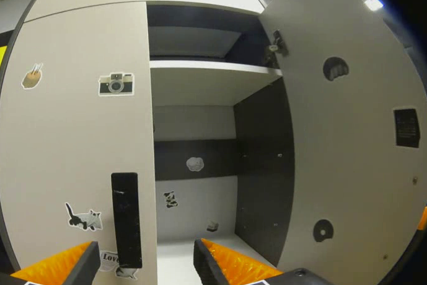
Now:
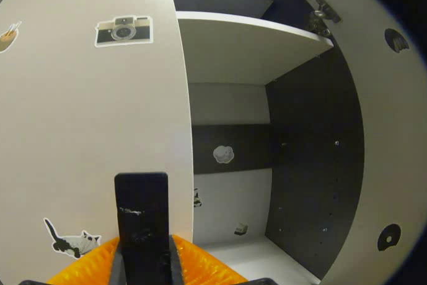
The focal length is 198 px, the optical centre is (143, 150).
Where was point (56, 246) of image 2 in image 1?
[71, 221]
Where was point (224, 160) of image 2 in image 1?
[196, 169]
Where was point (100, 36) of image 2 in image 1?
[101, 88]
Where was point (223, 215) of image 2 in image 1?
[196, 214]
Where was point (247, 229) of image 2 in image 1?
[218, 226]
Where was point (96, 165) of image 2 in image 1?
[99, 169]
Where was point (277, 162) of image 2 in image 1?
[241, 170]
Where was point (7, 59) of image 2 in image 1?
[35, 95]
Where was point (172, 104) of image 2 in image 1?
[143, 134]
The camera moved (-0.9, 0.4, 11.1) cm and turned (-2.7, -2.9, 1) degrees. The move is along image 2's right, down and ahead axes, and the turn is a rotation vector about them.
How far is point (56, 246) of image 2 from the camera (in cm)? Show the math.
Match in image 1: (71, 221)
Lens distortion: too large to triangulate
Depth by eye ~ 15.3 cm
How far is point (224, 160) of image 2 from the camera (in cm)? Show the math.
Match in image 1: (196, 169)
Lens distortion: too large to triangulate
Depth by eye ~ 43.1 cm
